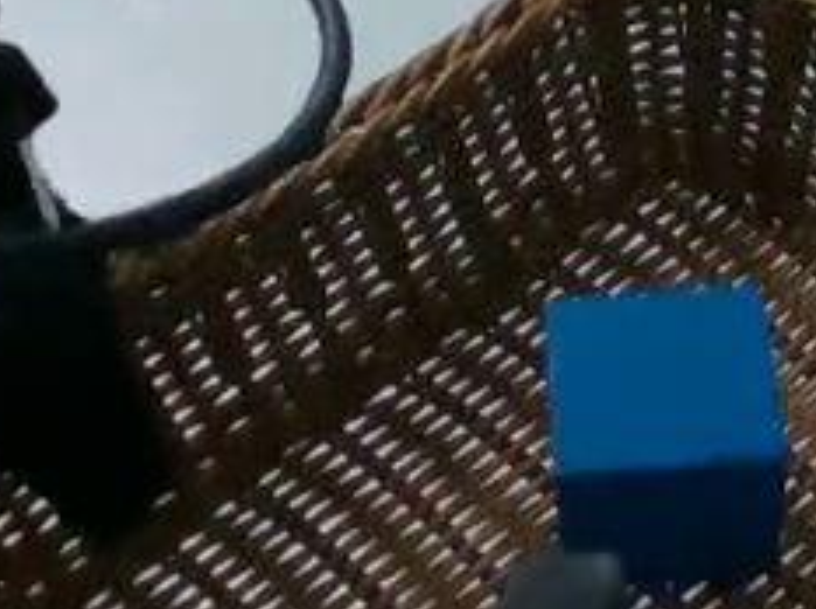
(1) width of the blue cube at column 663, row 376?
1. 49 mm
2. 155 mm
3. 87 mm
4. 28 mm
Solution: 1
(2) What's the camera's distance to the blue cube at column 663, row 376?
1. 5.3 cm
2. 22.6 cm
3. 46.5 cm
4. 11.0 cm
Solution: 3
